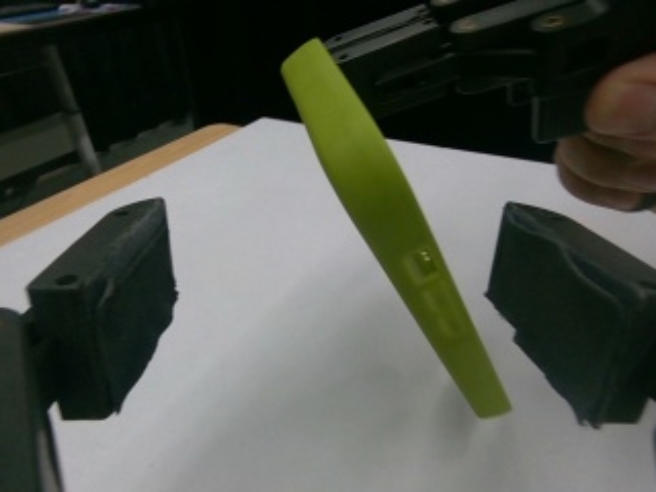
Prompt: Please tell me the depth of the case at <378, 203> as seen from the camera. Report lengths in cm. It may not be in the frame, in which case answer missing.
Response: 11.1 cm

